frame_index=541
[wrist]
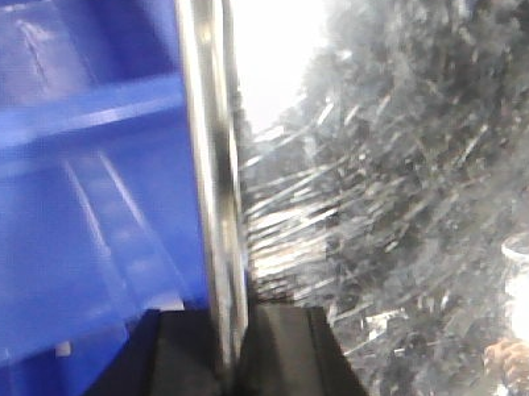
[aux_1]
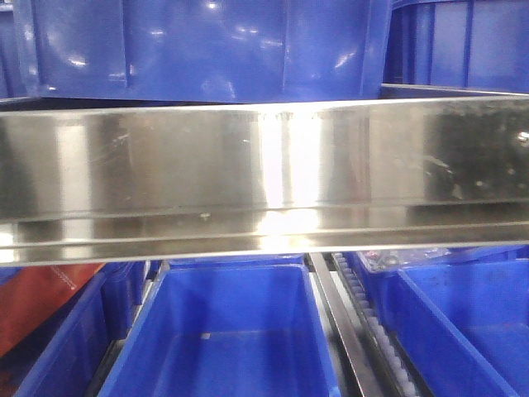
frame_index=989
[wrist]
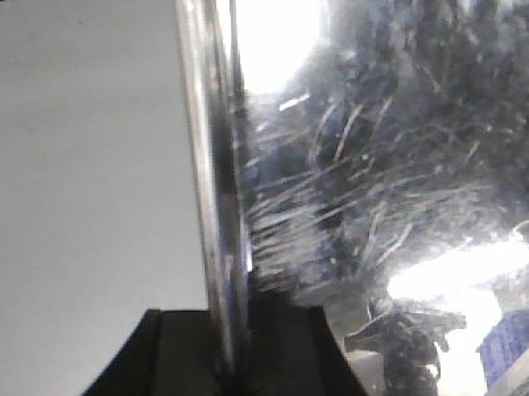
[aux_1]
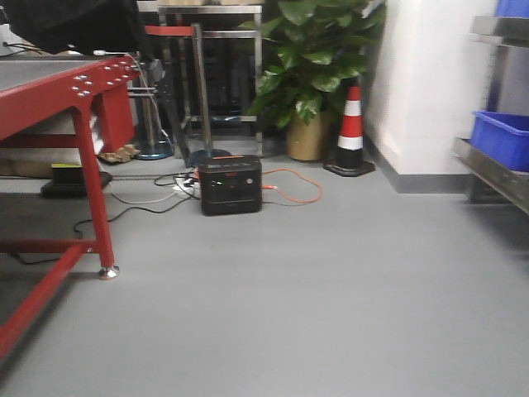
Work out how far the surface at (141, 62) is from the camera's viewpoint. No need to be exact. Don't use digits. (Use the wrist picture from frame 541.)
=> Twenty-one inches.
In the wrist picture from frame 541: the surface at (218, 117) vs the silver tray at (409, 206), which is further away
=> The silver tray at (409, 206).
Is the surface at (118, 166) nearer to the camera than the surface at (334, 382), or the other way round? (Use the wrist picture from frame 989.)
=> The surface at (334, 382).
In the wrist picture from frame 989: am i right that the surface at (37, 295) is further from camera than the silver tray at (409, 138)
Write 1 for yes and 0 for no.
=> 1
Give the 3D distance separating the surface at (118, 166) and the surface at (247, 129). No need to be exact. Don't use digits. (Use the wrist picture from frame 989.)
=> Fifty-four inches.
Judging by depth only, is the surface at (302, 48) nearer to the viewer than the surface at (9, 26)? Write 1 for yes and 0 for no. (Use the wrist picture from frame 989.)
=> 1
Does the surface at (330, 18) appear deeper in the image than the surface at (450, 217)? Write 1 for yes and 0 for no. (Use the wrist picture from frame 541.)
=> 0
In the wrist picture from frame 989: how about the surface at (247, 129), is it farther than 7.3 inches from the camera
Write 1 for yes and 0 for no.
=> 0
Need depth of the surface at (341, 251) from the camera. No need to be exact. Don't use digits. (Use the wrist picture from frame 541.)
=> Six inches.
